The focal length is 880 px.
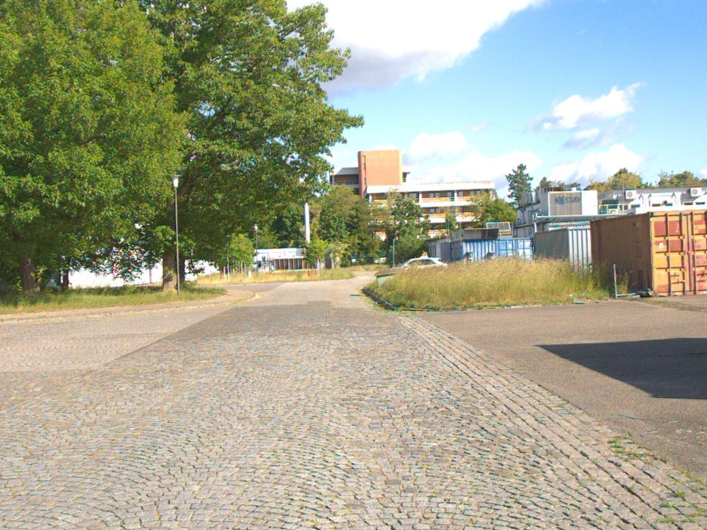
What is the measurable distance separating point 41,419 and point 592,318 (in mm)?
14106

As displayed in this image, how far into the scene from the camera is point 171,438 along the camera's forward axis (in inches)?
308

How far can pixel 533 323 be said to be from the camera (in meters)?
19.8

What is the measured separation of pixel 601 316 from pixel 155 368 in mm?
11412

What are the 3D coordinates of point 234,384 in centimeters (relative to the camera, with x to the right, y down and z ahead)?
(-155, 149, 1140)

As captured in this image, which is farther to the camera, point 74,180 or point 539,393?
point 74,180

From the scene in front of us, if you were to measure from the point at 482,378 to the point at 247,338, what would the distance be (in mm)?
8400

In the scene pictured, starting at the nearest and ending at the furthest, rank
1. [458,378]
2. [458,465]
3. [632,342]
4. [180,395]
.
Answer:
[458,465] < [180,395] < [458,378] < [632,342]

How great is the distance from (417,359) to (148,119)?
64.3 feet

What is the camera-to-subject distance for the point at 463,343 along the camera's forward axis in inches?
651

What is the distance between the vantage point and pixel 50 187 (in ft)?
114

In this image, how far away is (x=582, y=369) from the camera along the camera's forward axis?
465 inches

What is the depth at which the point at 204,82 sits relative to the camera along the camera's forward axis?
40.0 m

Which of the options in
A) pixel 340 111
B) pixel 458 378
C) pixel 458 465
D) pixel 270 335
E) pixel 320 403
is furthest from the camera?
pixel 340 111

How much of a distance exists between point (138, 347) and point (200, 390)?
6.73 m

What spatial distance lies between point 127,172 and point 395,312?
422 inches

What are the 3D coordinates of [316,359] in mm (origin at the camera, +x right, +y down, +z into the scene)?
(-591, 1460, 14190)

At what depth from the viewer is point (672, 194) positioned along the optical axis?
6727 centimetres

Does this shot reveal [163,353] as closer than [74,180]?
Yes

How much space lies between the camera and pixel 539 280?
27.9m

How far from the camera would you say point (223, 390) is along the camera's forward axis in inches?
430

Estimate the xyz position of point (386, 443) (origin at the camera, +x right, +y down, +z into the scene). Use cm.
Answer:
(28, 147, 764)

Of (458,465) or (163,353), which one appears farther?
(163,353)
